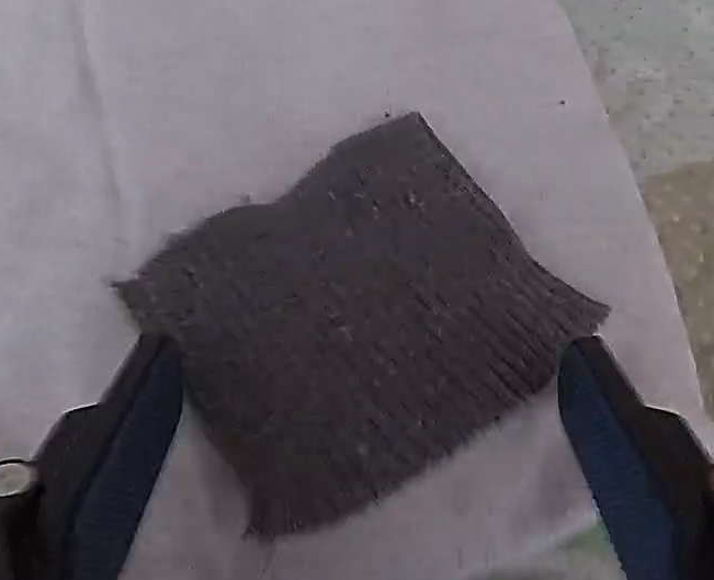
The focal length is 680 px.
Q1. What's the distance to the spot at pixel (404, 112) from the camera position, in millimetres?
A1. The depth is 163 mm.

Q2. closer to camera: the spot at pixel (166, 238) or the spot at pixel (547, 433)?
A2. The spot at pixel (547, 433) is nearer the lens.

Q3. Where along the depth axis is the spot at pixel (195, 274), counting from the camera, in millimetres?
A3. It's about 146 mm away.

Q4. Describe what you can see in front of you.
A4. A dark, ridged piece of material with a frayed-looking lower edge lies on a pale cloth. My two gripper fingers, black with blue inner faces, reach in on either side of it. Beyond the cloth on the right, a speckled surface is visible.

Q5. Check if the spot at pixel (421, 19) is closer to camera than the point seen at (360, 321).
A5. Nope.

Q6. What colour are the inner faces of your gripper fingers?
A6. They are dark blue.

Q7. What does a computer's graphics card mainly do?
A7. It processes and renders the images shown on a display.

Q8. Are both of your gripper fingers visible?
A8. Yes, both fingers are in view.

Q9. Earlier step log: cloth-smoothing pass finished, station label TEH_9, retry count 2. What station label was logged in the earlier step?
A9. TEH_9

